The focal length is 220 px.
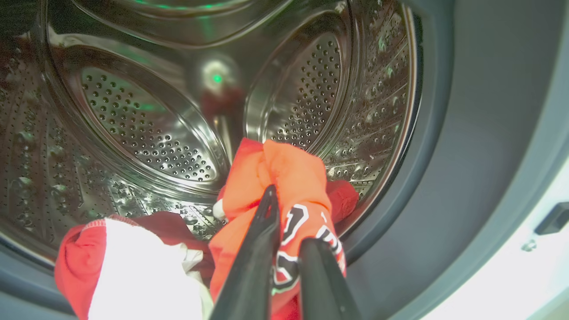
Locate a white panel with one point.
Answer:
[134, 266]

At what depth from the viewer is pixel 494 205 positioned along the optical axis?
0.083 meters

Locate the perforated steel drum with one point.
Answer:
[146, 134]

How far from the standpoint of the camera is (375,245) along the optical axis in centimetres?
14.3

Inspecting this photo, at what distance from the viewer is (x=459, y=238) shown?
0.321ft
